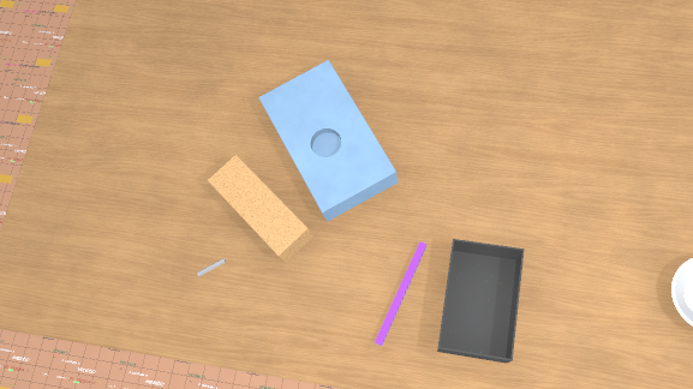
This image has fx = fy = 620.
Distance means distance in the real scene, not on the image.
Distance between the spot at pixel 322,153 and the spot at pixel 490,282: 25.5 cm
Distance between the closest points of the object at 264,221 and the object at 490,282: 16.7 cm
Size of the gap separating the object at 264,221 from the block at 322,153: 2.4 cm
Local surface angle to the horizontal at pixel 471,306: 0 degrees
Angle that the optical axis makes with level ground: 70 degrees
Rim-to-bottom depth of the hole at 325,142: 1.2 cm
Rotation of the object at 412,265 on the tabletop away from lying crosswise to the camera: 64 degrees
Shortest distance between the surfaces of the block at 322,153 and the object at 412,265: 8.1 cm
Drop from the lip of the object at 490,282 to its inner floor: 5.1 cm
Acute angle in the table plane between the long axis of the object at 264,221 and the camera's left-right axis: 47 degrees
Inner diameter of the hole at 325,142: 3.8 cm
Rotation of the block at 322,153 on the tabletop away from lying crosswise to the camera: 62 degrees
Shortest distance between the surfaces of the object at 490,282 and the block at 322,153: 10.7 cm
